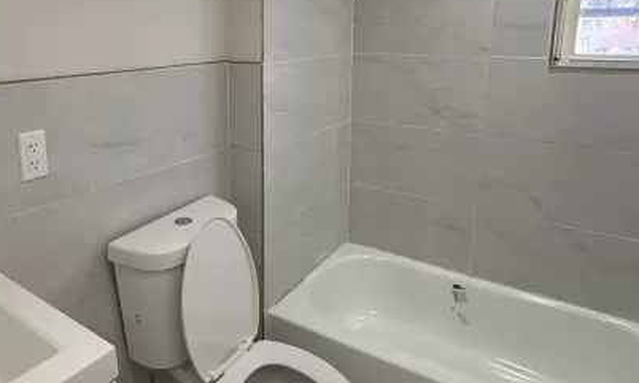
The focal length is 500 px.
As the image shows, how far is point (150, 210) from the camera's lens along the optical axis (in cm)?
156

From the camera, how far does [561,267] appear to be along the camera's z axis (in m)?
2.12

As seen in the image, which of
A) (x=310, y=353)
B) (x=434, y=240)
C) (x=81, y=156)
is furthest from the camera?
(x=434, y=240)

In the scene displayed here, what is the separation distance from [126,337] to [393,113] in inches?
55.2

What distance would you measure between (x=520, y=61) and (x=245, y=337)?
142cm

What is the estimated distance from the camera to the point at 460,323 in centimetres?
232

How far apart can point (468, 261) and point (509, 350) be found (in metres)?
0.38

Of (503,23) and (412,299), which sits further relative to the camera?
(412,299)

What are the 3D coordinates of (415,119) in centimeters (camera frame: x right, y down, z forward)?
(40, -32, 219)

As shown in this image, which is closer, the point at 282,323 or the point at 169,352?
the point at 169,352

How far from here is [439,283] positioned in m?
2.33

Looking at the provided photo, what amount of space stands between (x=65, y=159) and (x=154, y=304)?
499 millimetres

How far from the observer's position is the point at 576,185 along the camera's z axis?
1991mm

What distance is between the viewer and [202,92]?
1.64 m

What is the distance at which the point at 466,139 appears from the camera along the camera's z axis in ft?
6.97

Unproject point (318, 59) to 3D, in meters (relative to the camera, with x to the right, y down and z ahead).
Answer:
(-0.01, -0.54, 1.98)

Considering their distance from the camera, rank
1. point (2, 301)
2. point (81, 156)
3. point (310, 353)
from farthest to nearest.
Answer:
point (310, 353)
point (81, 156)
point (2, 301)

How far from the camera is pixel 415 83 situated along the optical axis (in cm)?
214

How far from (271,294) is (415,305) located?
0.74 m

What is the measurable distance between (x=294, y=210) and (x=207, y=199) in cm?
43

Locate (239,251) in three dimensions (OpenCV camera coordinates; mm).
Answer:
(-281, 198, 1688)

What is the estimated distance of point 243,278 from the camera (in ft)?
5.63
